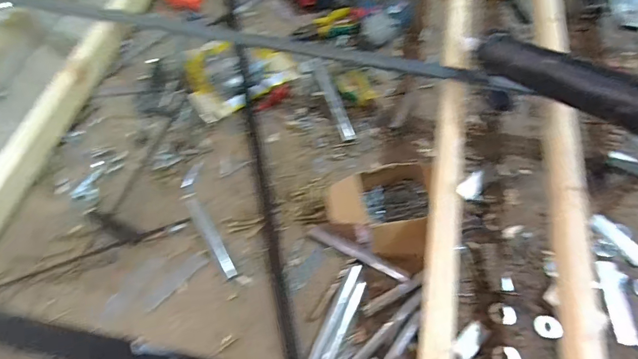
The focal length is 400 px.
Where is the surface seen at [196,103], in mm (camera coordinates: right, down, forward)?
(-222, -138, 715)

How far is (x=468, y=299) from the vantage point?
1.925ft

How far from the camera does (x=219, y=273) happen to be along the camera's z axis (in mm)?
579

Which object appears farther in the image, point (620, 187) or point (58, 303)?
point (620, 187)

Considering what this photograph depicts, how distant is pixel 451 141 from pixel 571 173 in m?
0.166

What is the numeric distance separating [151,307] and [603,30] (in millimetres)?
996

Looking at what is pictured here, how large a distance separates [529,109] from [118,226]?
0.725m

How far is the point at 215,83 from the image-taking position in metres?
0.739

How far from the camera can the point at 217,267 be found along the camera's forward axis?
1.907 feet

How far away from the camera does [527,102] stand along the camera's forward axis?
714 mm

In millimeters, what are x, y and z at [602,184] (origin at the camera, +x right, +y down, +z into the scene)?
(483, 8, 676)

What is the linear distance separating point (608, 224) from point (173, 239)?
684 millimetres

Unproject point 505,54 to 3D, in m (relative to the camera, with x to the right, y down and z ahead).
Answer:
(0.255, -0.171, 0.540)

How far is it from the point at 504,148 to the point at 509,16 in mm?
381

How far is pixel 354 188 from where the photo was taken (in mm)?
572

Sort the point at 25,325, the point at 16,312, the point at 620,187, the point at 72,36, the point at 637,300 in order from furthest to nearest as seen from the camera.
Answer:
the point at 72,36, the point at 620,187, the point at 637,300, the point at 16,312, the point at 25,325

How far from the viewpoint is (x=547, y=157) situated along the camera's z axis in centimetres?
58.8

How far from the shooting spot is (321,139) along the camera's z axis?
70.6 cm

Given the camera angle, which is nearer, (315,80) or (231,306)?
(231,306)

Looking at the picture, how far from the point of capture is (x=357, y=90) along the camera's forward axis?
744 mm

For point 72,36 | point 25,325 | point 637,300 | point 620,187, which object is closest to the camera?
point 25,325

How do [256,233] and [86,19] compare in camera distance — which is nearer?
[256,233]

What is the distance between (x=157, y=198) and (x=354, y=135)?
34.9 cm
